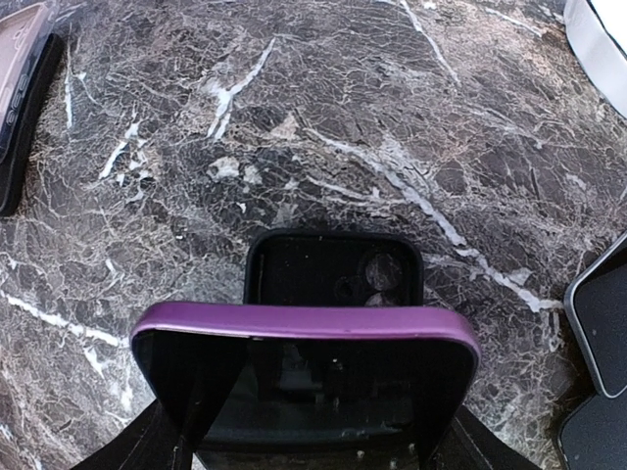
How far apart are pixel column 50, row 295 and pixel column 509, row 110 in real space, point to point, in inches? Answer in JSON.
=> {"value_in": 11.3}
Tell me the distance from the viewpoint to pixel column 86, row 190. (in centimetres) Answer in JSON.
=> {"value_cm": 16.9}
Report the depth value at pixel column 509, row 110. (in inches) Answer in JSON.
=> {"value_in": 6.0}
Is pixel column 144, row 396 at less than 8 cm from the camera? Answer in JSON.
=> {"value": false}
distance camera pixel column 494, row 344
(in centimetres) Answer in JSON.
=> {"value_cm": 13.8}
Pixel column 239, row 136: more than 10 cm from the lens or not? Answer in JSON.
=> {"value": true}
